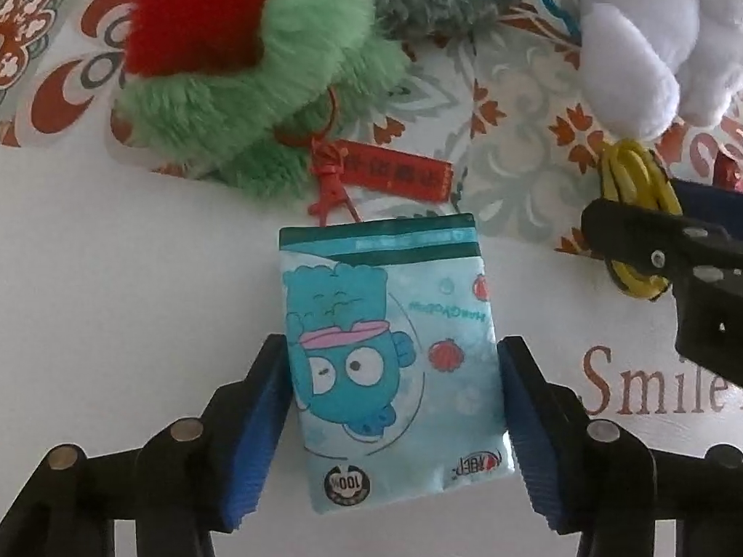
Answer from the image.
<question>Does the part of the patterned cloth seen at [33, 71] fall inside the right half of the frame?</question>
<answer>no</answer>
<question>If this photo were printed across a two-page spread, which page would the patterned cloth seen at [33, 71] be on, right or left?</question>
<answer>left</answer>
